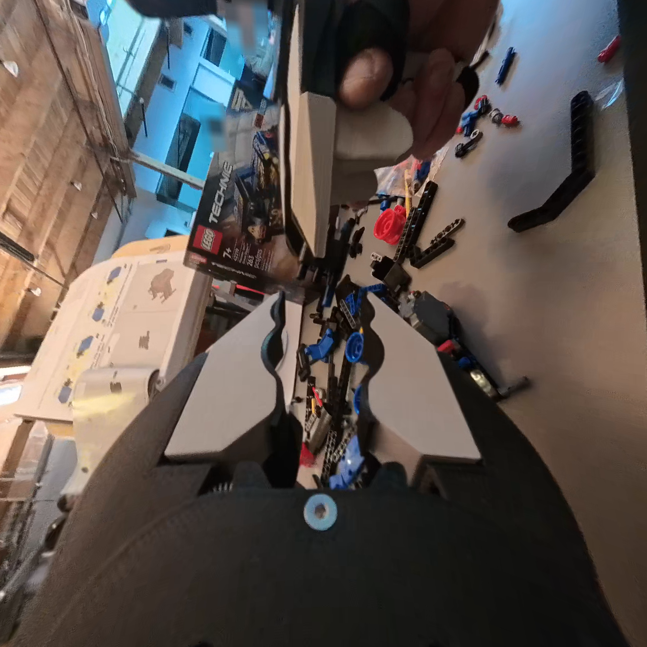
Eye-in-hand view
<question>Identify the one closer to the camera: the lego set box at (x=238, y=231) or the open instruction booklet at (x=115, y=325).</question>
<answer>lego set box</answer>
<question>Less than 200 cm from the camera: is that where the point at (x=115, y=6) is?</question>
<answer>no</answer>
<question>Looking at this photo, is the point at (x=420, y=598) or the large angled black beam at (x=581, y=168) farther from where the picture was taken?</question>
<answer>large angled black beam at (x=581, y=168)</answer>
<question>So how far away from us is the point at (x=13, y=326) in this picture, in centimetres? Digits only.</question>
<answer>462.0</answer>
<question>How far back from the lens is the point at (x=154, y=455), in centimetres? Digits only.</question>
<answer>6.2</answer>
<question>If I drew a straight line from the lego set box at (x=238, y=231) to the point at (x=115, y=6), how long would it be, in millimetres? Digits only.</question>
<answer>7478</answer>
